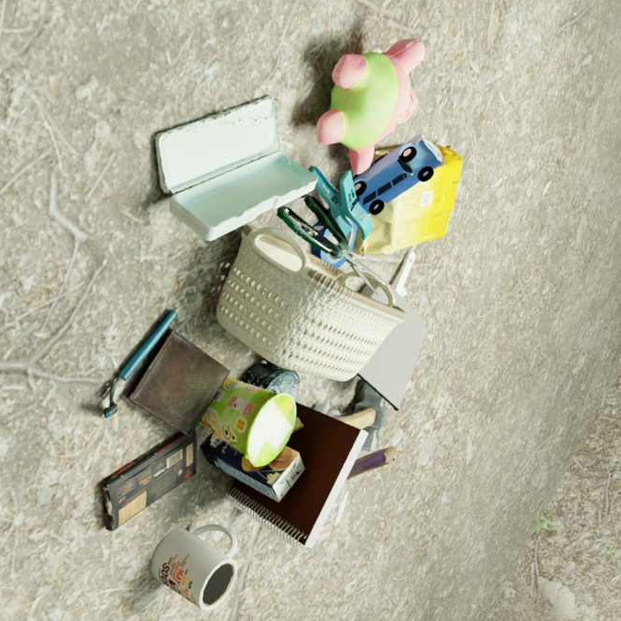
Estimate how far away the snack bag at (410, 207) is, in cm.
134.3
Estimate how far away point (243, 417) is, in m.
1.06
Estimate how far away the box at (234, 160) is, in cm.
97.6
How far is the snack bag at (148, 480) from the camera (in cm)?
107.7
